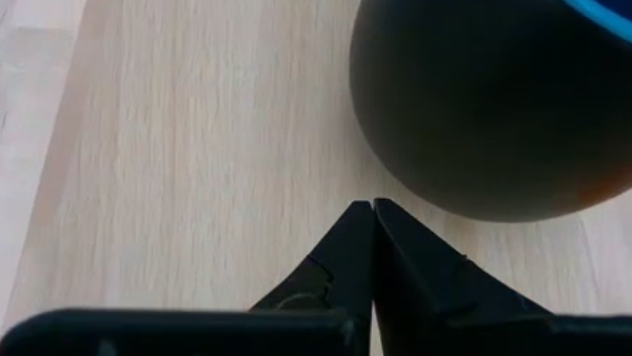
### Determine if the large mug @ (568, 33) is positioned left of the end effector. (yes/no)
No

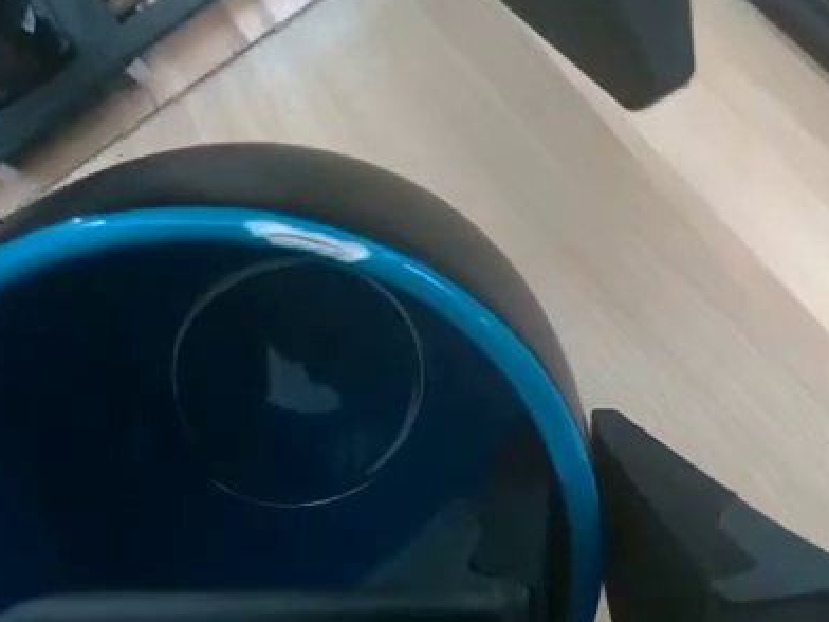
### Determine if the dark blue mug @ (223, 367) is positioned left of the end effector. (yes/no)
Yes

